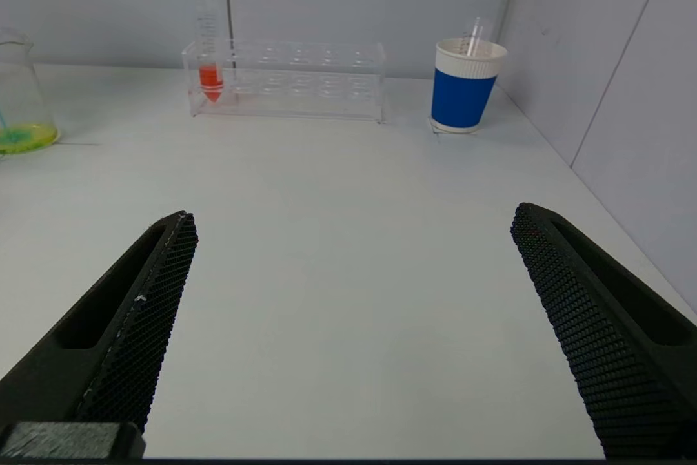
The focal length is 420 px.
To grasp the blue-banded paper cup, the gripper must open about 64 millimeters.
